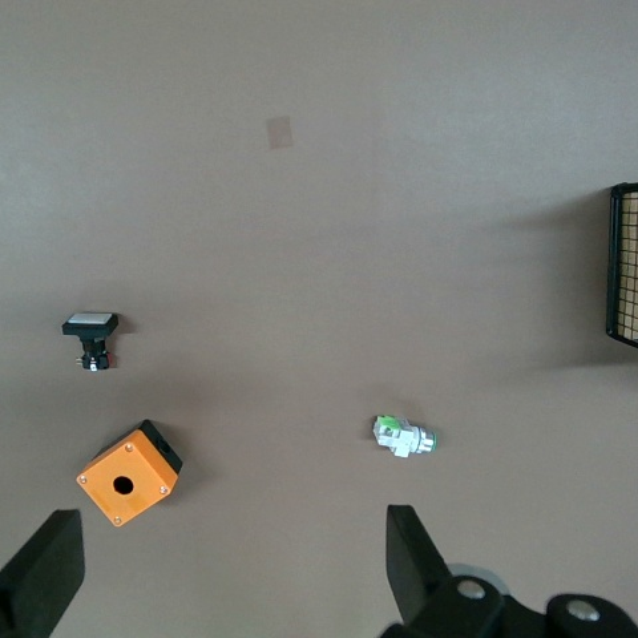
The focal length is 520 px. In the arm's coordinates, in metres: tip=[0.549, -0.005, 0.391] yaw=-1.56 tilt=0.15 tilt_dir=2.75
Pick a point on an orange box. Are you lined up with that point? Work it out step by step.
Orange box: at (134, 472)
Spot straight below the gripper: (282, 299)
Error right in the image ≈ -0.154 m
Error up in the image ≈ -0.169 m
Image right, in the arm's axes = (cos(yaw), sin(yaw)) = (cos(-1.56), sin(-1.56)) = (0.011, -1.000)
Image up, in the arm's axes = (-sin(yaw), cos(yaw)) = (1.000, 0.011)
Move = error right × image right + error up × image up = -0.154 × (0.011, -1.000) + (-0.169) × (1.000, 0.011) = (-0.171, 0.152) m
New position = tip + move = (0.549, -0.005) + (-0.171, 0.152) = (0.378, 0.147) m
Distance to move = √((-0.171)² + 0.152²) = 0.229 m
Lined up (within 0.02 m)? 0.229 ≥ 0.02, so no
